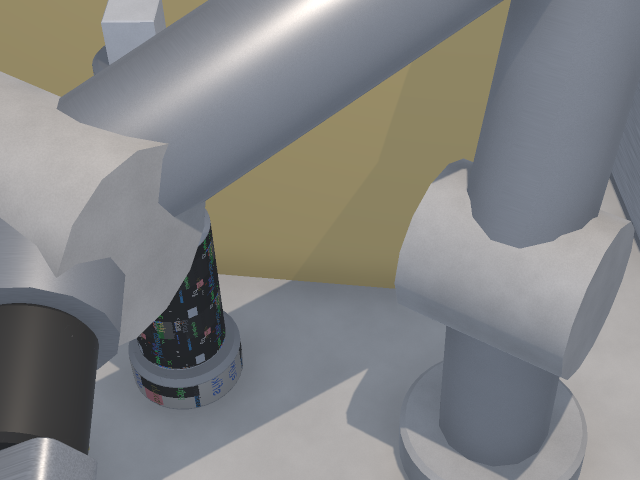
* **Euclidean the spot at pixel (234, 349)–the spot at pixel (20, 389) (mm):** 397
* **Euclidean the spot at pixel (30, 474)–the block at (130, 25) (mm):** 299
* **Euclidean the spot at pixel (476, 36)–the spot at pixel (496, 429) (mm):** 258
* **Euclidean the spot at pixel (192, 41)–the spot at pixel (321, 206) (mm):** 373
* **closest to lens, the block at (130, 25) or the spot at pixel (321, 206):** block at (130, 25)
